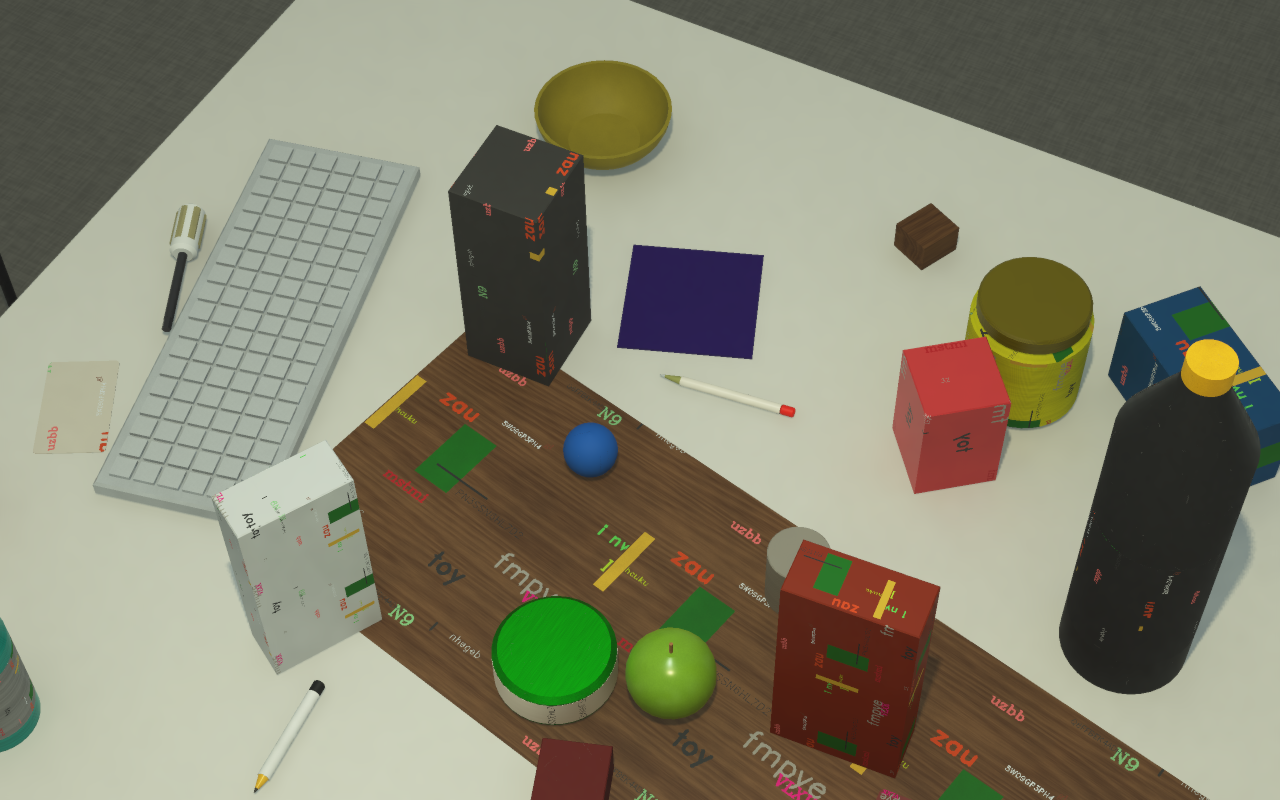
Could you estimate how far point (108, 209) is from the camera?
174.6cm

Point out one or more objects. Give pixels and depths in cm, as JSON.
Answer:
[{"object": "bowl", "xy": [604, 112], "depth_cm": 179.8}, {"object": "bottle", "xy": [1160, 524], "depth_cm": 130.6}]

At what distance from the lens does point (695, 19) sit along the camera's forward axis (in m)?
3.088

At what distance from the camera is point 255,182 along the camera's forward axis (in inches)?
68.58

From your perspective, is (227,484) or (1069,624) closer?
(1069,624)

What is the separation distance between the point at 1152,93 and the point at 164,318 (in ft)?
5.727

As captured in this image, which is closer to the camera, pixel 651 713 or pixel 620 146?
pixel 651 713

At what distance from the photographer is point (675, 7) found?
3.103 meters

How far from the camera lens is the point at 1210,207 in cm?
285.8

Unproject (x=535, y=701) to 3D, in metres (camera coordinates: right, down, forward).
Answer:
(-0.069, 0.200, 1.431)

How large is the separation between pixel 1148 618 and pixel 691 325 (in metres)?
0.444

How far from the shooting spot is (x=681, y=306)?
5.491 feet

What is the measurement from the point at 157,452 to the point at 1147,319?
726 millimetres

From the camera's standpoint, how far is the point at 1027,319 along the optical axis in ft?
5.029

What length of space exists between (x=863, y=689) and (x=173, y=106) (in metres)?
1.911

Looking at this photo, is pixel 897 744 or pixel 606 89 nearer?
pixel 897 744

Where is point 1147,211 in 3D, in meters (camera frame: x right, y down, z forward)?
(0.406, -0.151, 1.730)

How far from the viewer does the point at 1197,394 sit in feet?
4.098
